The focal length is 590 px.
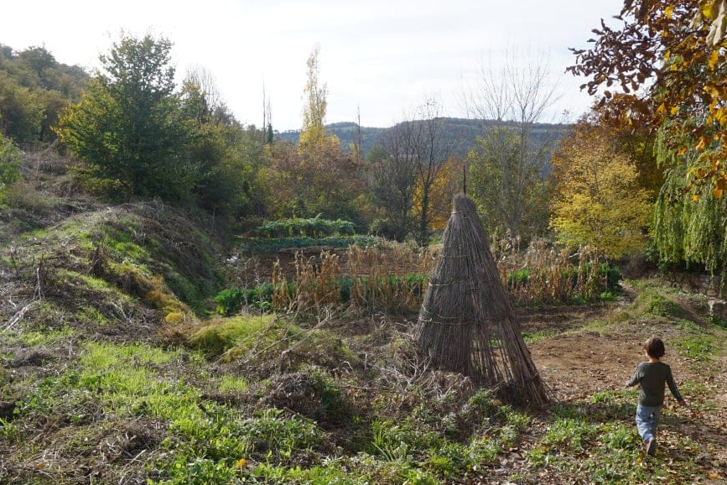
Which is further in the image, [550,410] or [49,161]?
[49,161]

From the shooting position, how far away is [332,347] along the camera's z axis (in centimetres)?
698

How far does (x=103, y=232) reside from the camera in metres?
12.6

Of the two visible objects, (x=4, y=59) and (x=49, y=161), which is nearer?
(x=49, y=161)

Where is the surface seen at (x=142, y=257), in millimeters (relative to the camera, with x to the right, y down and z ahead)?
(-4595, 323, 12452)

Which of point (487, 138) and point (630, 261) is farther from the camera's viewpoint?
point (487, 138)

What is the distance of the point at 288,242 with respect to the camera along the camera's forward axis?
22.4 metres

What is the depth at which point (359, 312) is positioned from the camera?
38.2ft

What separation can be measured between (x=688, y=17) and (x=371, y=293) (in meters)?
8.60

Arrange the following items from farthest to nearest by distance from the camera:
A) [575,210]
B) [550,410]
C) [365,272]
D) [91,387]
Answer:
[575,210] > [365,272] > [550,410] > [91,387]

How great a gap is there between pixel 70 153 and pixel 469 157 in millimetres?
19499

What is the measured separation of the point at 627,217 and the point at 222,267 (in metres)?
14.4

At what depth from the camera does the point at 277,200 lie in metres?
29.8

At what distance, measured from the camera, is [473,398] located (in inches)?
242

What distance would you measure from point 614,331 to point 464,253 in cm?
612

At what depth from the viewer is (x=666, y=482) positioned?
4.51 meters

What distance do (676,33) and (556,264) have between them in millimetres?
10590

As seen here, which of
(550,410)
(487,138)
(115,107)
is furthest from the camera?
(487,138)

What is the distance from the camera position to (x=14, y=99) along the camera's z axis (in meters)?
24.1

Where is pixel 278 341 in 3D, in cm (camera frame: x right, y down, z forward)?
(-95, 112, 658)

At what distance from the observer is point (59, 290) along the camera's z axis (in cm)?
826

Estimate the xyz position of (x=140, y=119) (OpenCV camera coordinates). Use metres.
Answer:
(-6.62, -3.63, 17.96)

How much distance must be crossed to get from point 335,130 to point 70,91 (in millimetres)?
45698
